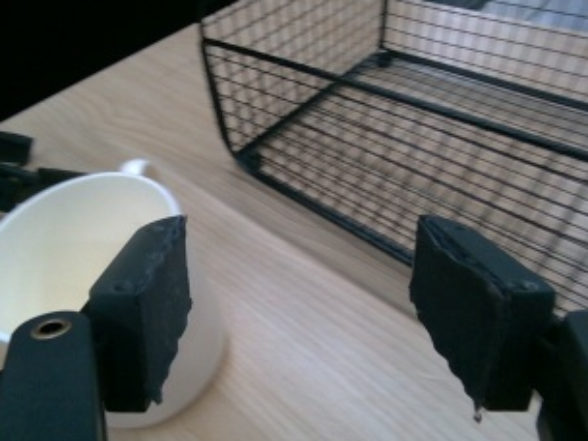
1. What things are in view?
A white cup, a black wire basket, a wooden surface and dark gripper fingers
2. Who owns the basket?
Can't tell from the photo
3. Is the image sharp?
No, it's somewhat soft and grainy
4. Tell me how far into the scene the mug located at 64,269 sits, measured from the camera. I need it in centimeters.
19.1 centimeters
